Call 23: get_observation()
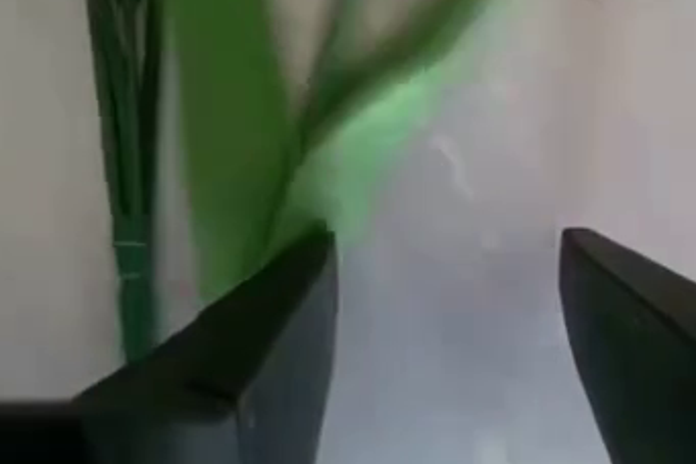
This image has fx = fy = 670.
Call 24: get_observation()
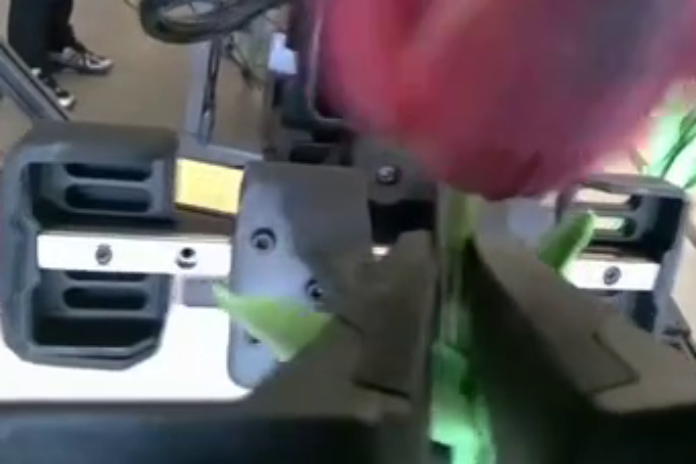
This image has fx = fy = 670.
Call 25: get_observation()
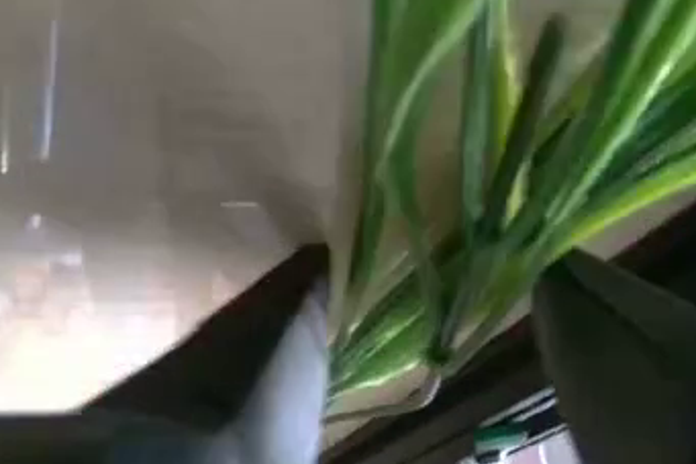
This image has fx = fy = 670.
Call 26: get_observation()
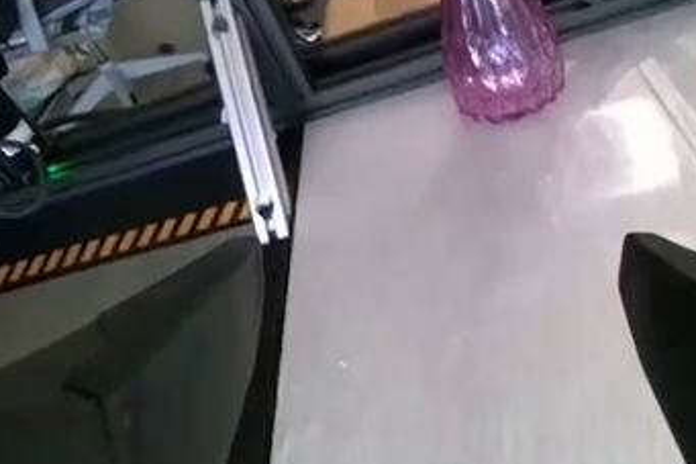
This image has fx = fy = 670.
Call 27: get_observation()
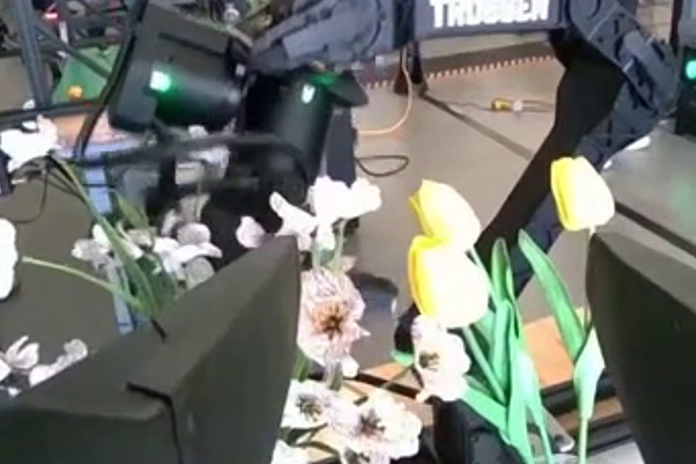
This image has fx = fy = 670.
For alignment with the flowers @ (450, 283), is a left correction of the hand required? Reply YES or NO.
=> NO.
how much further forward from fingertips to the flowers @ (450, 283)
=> Roughly 17.1 cm.
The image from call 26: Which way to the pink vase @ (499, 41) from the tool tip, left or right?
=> Right.
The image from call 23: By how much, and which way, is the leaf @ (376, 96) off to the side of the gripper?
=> 1.0 cm to the left.
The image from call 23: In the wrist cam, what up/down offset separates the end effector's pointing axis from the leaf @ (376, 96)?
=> 2.2 cm up.
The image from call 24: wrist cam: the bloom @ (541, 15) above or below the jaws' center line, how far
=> 4.2 cm up.
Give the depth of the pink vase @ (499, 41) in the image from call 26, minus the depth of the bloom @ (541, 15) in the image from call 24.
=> 27.9 cm.
